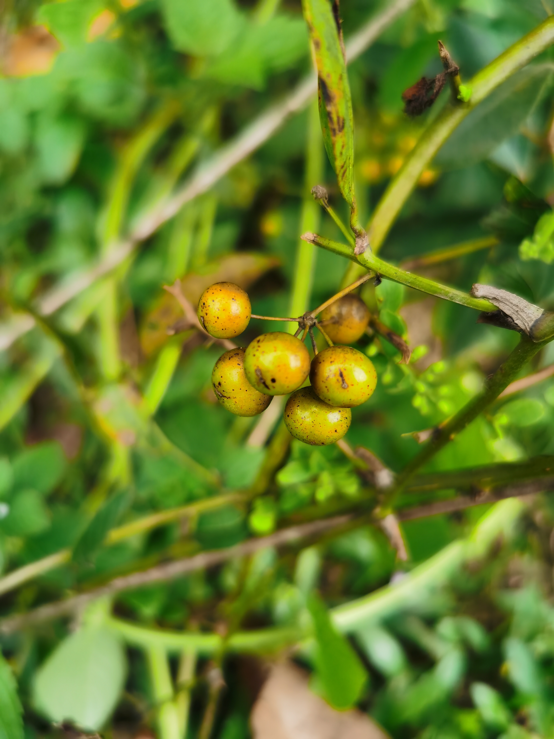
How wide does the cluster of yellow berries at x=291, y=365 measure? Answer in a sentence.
The physical width of the cluster of yellow berries at x=291, y=365 comes out to 0.029 m.
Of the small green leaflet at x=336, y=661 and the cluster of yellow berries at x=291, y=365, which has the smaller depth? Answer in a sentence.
Depth-wise, of the small green leaflet at x=336, y=661 and the cluster of yellow berries at x=291, y=365, the nearer is the cluster of yellow berries.
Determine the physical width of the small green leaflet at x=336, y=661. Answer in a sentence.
The width of the small green leaflet at x=336, y=661 is 0.010 m.
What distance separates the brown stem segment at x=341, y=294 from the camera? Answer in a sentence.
Looking through the camera, the brown stem segment at x=341, y=294 is about 0.107 m away.
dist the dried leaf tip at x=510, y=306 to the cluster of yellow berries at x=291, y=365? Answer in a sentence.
The distance from the dried leaf tip at x=510, y=306 to the cluster of yellow berries at x=291, y=365 is 0.034 m.
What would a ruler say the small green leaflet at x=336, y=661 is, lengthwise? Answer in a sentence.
At full length, the small green leaflet at x=336, y=661 measures close to 0.028 m.
